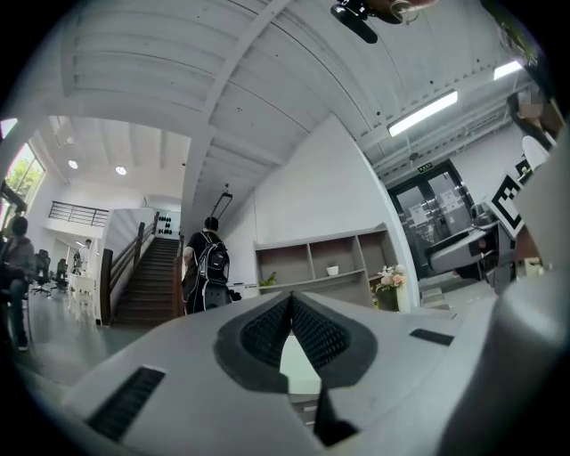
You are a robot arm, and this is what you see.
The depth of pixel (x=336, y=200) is 4.2 feet.
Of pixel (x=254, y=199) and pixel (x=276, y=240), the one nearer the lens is pixel (x=276, y=240).
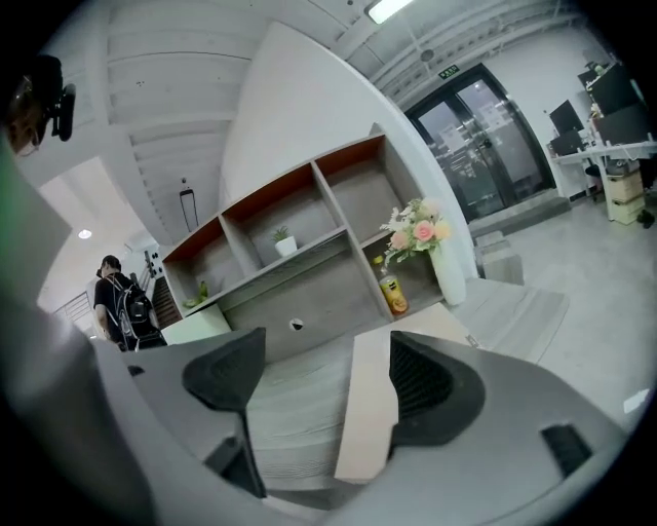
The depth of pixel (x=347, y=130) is 1.9 feet.
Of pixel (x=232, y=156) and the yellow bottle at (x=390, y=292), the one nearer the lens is the yellow bottle at (x=390, y=292).
